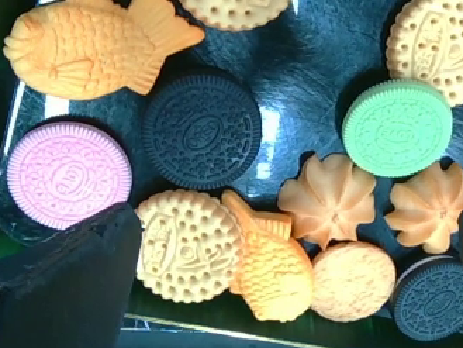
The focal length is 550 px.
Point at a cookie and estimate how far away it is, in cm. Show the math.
Pixel: (391, 127)
Edges: (342, 128), (452, 128)
Size in pixels = 452 − 342 = 110 px
Real size ≈ 4.4 cm
Distance from the camera = focal length × real size / size in pixels = 550 × 4.4 / 110 = 22.0 cm
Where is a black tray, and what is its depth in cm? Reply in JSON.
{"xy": [321, 57], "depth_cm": 21.6}
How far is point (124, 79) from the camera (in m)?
0.186
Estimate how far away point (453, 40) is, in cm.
21.2
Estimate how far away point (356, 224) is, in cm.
23.4
